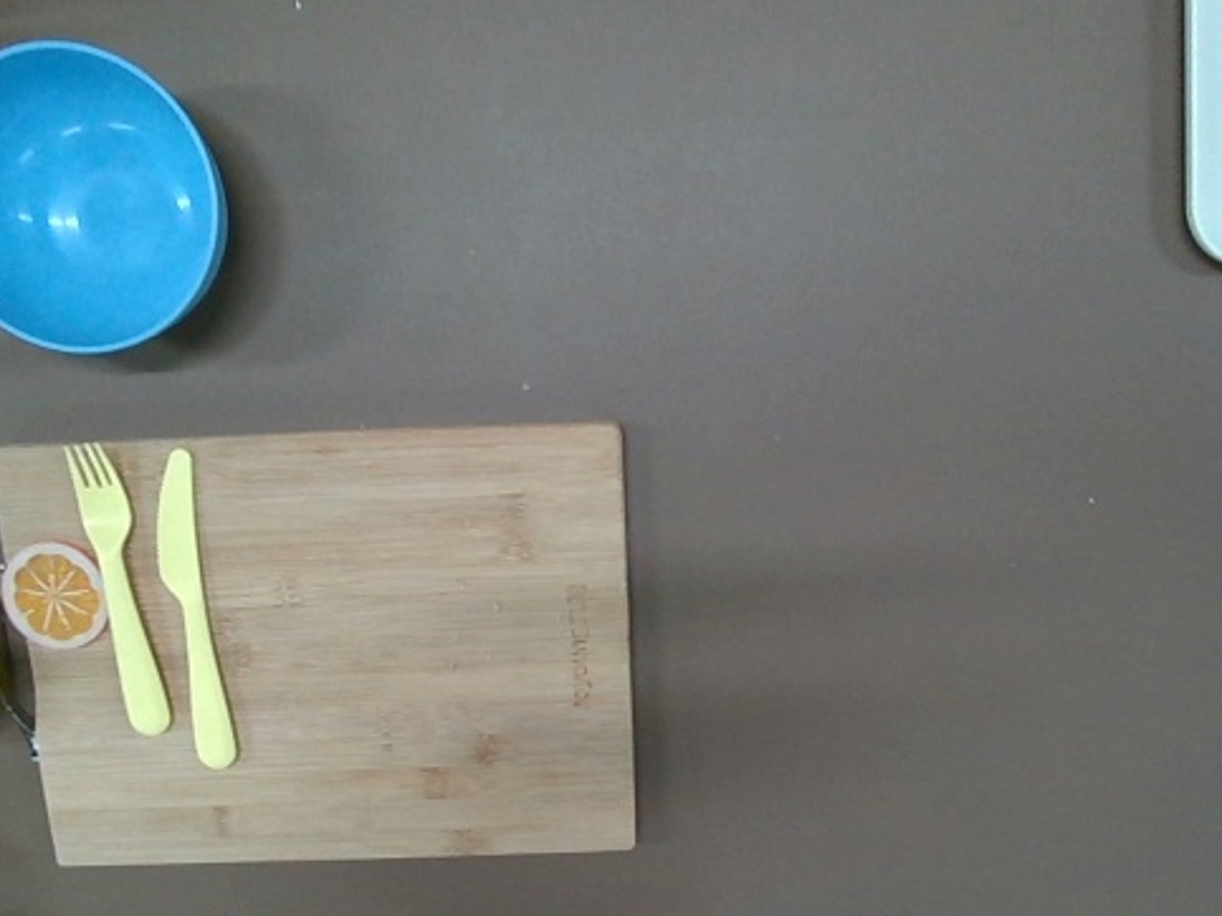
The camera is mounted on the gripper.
1. Identify the smaller object in real life: the cutting board at <416, 585> or the orange slice.
the orange slice
2. Should the orange slice be moved right or left so that it lands in the horizontal middle of the photo?
right
3. If the cutting board at <416, 585> stays put, which way does the blue bowl at <72, 193> go to reach it, right or left?
right
